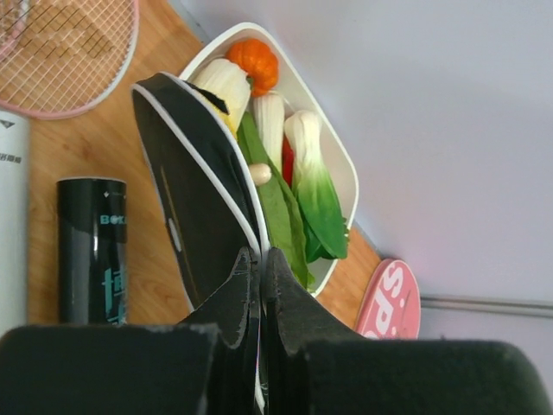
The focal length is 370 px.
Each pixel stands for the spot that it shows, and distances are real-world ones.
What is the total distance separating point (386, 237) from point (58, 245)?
2.216 ft

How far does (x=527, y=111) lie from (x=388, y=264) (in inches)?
17.64

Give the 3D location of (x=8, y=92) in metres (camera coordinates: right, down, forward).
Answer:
(-0.260, -0.112, 0.352)

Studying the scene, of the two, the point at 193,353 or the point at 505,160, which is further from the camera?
the point at 505,160

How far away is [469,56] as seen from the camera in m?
0.461

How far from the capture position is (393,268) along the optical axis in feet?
2.822

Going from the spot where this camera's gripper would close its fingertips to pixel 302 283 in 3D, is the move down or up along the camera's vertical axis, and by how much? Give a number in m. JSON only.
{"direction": "down", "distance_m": 0.089}

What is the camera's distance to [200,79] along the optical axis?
46.1cm

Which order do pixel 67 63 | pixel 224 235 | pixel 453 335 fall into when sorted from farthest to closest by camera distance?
pixel 453 335, pixel 67 63, pixel 224 235

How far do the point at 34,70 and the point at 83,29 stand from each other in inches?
3.00

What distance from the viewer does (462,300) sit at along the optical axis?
93.7cm

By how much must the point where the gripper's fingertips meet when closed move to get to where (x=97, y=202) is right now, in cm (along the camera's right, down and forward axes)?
(-16.4, -2.3, 19.8)

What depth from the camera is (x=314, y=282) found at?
0.562 metres

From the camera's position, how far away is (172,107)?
0.170m

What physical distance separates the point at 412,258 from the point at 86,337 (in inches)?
36.13

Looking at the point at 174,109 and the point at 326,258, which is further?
the point at 326,258

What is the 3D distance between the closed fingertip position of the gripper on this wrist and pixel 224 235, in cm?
2.0

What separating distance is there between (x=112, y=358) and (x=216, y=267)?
14.1 cm

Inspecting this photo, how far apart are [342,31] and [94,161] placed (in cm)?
35.1

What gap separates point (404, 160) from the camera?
63.9 centimetres

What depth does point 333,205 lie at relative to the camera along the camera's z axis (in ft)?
1.866

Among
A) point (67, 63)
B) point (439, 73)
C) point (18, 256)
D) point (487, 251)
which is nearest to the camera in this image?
point (18, 256)

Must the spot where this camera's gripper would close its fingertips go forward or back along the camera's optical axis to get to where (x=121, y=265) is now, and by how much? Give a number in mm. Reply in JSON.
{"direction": "forward", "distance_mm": 213}

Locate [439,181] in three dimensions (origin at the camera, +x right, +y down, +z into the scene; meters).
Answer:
(0.279, -0.045, 0.648)

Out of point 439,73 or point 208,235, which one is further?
point 439,73

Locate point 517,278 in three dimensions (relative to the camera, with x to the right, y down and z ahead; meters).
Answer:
(0.508, 0.151, 0.793)

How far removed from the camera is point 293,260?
52.6cm
